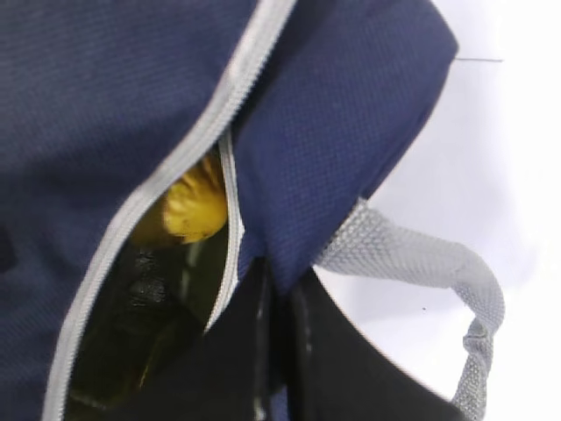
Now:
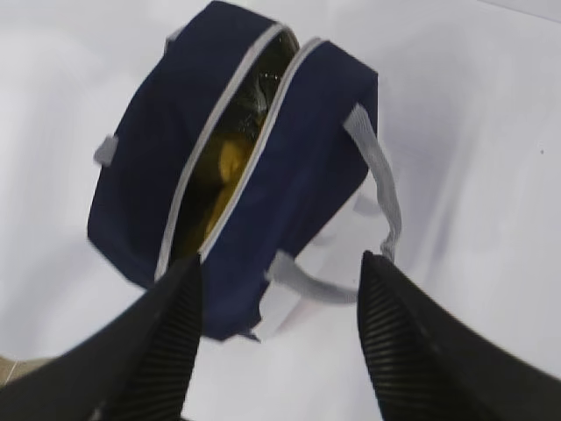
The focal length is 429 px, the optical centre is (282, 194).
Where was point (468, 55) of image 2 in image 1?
out of view
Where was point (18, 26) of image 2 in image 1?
out of view
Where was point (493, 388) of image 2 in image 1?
on the gripper
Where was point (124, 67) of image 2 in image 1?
out of view
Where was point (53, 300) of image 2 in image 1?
out of view
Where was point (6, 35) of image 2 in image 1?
out of view
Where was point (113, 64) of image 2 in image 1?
out of view
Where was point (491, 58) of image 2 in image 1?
out of view
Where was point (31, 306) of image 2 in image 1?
out of view
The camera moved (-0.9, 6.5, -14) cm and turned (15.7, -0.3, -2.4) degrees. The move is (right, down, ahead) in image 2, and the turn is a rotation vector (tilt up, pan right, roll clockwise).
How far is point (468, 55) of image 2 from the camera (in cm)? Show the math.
Match in image 1: out of view, so can't triangulate
Estimated depth: about 52.9 cm
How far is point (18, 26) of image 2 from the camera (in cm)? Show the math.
Match in image 1: out of view, so can't triangulate
Estimated depth: about 61.5 cm
